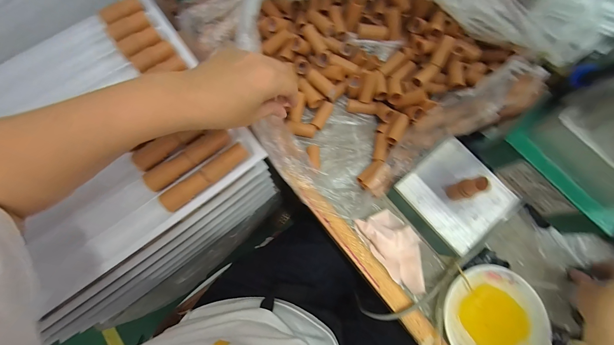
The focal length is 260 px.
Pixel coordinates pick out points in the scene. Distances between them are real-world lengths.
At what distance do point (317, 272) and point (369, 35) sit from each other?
39.9cm

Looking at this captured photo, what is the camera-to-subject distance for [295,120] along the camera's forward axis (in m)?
0.416

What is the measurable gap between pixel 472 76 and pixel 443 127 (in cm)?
9.1

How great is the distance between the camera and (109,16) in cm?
34.6

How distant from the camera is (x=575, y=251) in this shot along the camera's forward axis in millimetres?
391

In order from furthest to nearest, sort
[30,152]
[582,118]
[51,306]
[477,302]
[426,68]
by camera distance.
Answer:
1. [426,68]
2. [477,302]
3. [51,306]
4. [30,152]
5. [582,118]

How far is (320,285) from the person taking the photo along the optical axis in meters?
0.438

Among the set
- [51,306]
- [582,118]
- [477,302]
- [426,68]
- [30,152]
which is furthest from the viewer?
[426,68]

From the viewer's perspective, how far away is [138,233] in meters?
0.309

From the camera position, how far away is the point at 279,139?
0.376 metres

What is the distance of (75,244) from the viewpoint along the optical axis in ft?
0.997

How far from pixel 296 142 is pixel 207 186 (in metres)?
0.141

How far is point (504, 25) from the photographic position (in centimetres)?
34.2

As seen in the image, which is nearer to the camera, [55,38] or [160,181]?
[160,181]

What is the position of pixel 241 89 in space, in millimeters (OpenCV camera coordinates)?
(-58, -74, 234)

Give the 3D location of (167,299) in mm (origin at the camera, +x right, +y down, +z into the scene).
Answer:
(-317, 290, 598)

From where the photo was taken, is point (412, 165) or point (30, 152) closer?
point (30, 152)

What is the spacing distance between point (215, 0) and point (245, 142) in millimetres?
222

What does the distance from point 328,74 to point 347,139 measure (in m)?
0.108

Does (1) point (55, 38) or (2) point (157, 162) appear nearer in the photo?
(2) point (157, 162)

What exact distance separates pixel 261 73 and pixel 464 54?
1.144 ft

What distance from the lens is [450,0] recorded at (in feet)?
1.155

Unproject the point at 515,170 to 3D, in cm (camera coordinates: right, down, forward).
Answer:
(16.5, -0.2, 20.8)
